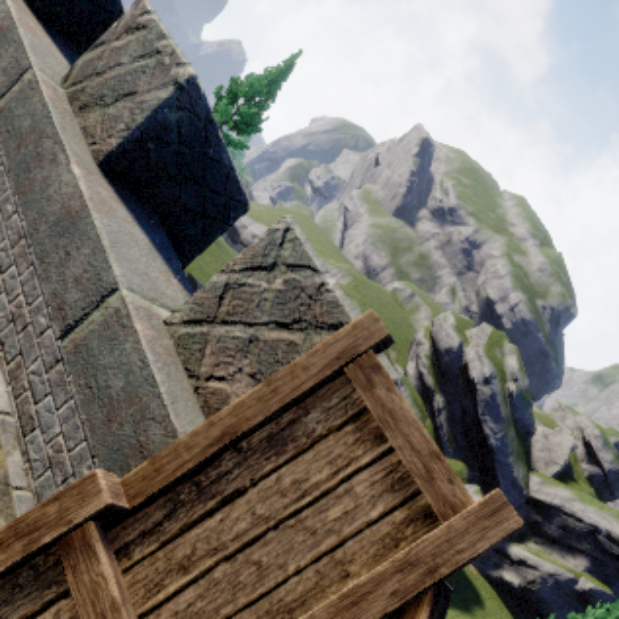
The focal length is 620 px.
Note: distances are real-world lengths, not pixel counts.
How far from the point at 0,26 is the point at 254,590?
5686mm

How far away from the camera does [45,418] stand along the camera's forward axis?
12.3ft

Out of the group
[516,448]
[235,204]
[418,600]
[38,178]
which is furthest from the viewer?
[516,448]

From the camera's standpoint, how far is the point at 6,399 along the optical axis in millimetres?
3991

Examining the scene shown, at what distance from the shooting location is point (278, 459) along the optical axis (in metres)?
2.71

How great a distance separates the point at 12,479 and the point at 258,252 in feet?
6.31

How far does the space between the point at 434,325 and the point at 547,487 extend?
59.1 ft

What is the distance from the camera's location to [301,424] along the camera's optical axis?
2.74 metres

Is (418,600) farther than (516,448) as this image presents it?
No

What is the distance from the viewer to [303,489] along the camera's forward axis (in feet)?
8.60

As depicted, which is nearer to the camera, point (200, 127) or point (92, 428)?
point (92, 428)

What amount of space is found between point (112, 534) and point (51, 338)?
162 centimetres

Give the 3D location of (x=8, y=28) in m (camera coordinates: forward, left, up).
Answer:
(5.84, 2.70, 2.51)

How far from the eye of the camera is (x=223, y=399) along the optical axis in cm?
353

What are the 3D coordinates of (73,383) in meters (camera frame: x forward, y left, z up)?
(3.75, 1.40, -0.45)

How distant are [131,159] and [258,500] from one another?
10.9 ft

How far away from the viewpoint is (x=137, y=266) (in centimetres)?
427

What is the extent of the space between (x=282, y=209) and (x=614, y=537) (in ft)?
170

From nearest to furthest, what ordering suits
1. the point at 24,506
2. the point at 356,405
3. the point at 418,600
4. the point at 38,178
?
the point at 418,600 < the point at 356,405 < the point at 24,506 < the point at 38,178

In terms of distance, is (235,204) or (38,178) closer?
(38,178)

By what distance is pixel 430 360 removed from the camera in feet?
194

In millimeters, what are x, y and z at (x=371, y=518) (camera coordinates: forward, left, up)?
(2490, -257, -853)

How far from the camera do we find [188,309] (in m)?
3.92
